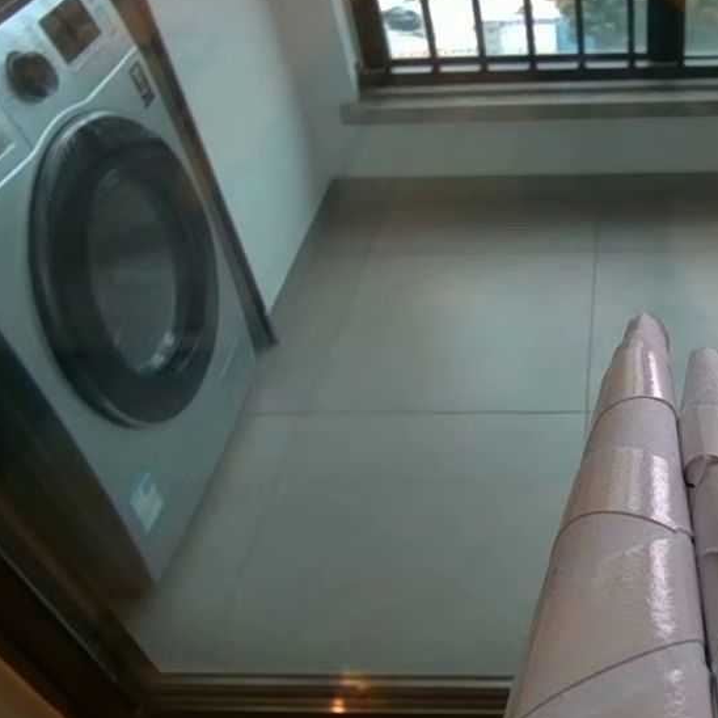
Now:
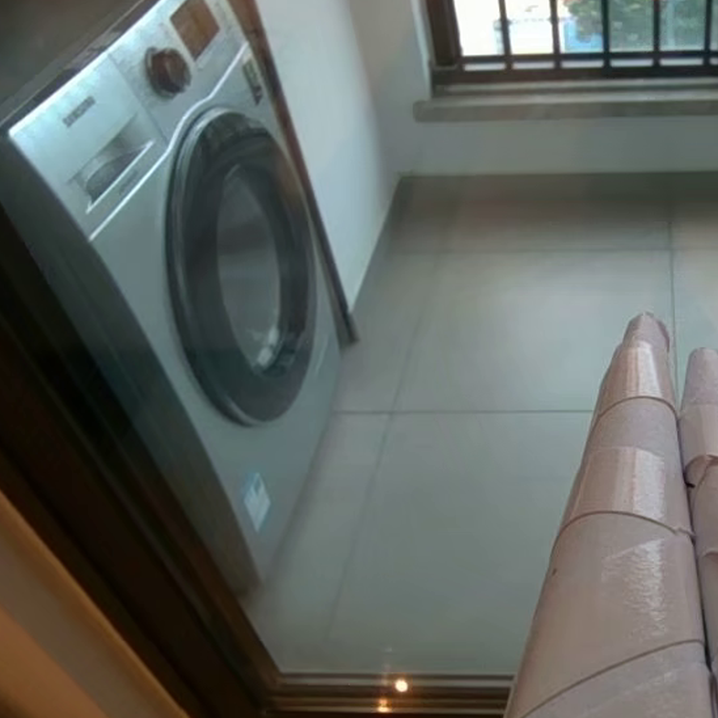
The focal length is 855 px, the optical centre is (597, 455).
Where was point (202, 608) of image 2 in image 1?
[59, 608]
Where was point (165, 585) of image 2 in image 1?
[12, 585]
